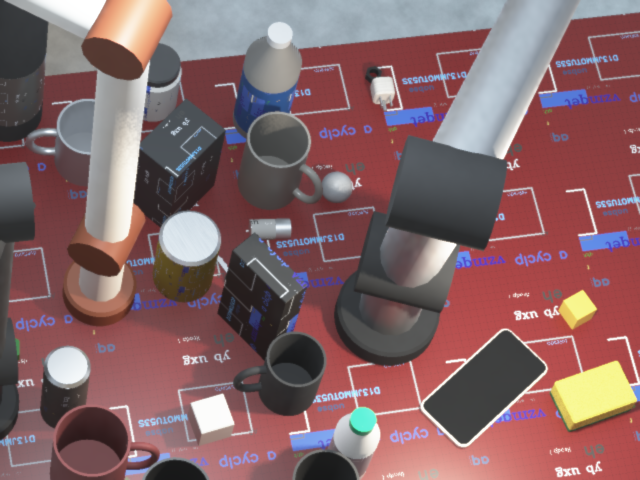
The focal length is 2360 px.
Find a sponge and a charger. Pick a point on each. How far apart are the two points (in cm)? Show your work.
Sponge: at (593, 396), depth ≈ 286.9 cm
Charger: at (382, 91), depth ≈ 302.5 cm
Gap in the image plane ≈ 45.7 cm
Depth gap = 302.5 - 286.9 = 15.6 cm
Distance = sqrt(gap in the image plane^2 + depth gap^2) = sqrt(45.7^2 + 15.6^2) = 48.3 cm
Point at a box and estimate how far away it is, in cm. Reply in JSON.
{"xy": [177, 163], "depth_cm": 280.5}
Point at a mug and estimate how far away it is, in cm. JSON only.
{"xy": [287, 374], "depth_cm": 285.8}
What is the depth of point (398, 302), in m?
2.77
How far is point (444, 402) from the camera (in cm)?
286.5
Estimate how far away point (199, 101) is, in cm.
301.5
